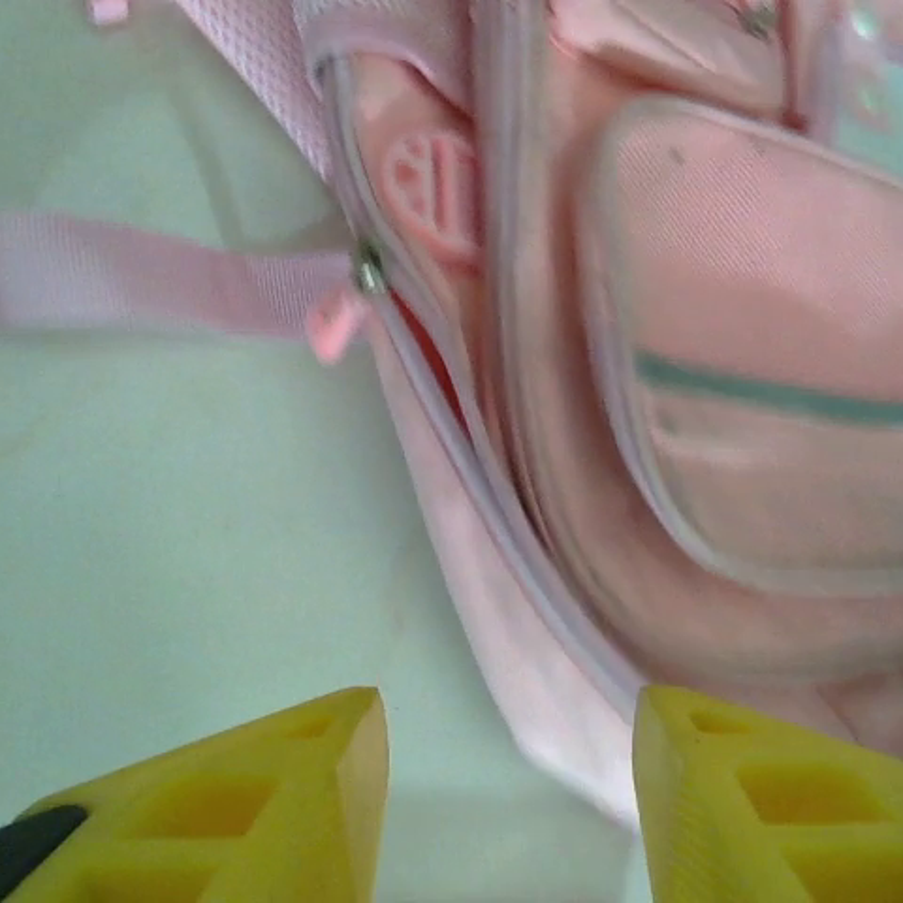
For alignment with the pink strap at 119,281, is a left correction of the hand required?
Yep

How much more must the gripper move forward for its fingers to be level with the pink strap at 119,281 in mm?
118

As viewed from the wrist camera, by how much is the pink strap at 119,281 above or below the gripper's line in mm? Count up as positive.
29

